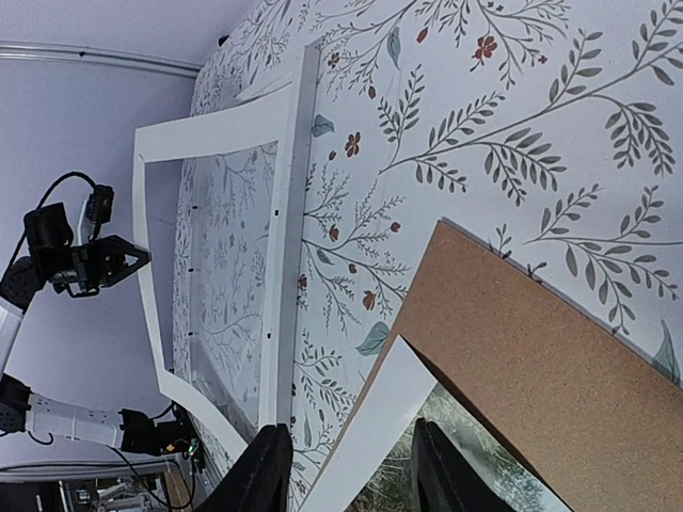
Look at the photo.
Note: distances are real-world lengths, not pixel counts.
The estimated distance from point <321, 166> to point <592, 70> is 0.191 m.
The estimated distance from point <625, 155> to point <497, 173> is 0.058 m.
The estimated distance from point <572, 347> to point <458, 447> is 0.075 m.
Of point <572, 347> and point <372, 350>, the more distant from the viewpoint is point <372, 350>.
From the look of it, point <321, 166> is 0.261 m from the camera.
